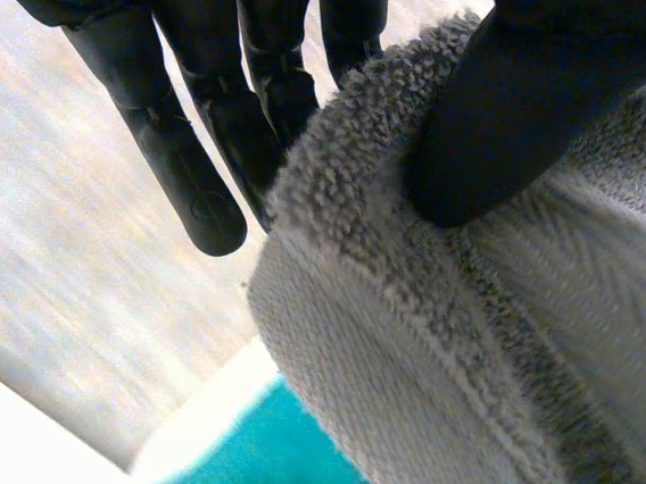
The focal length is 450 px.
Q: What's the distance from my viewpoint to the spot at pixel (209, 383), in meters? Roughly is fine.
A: Maybe 0.60 m.
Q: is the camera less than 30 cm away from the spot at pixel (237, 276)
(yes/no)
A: No
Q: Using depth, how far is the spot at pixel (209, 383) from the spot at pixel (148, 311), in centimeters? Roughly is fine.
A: Looks like 13 cm.
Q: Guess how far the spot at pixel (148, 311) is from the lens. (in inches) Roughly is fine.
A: Its depth is about 22 in.
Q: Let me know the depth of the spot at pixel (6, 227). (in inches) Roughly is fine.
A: Its depth is about 20 in.
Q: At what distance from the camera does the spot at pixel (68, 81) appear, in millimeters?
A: I'd say 507 mm.
